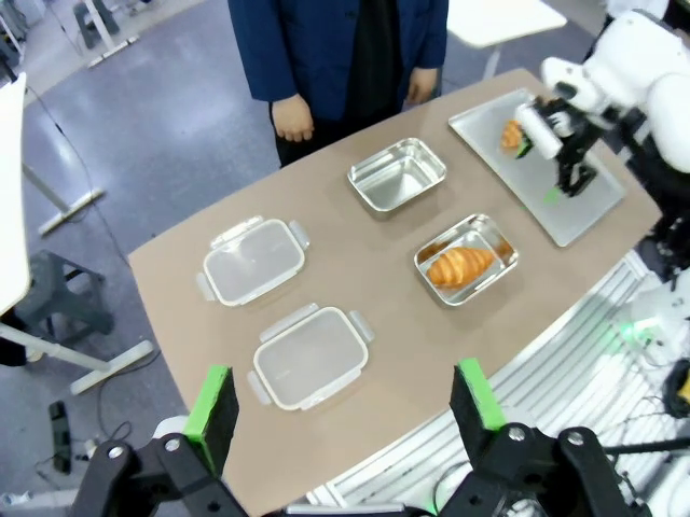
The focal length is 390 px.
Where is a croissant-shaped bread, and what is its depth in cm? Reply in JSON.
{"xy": [458, 266], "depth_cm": 70.0}
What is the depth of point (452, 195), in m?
0.813
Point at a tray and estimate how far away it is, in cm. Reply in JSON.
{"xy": [530, 177], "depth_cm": 83.4}
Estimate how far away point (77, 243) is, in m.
1.788
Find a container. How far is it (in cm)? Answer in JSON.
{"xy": [478, 232], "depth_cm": 75.9}
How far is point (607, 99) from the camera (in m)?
0.387
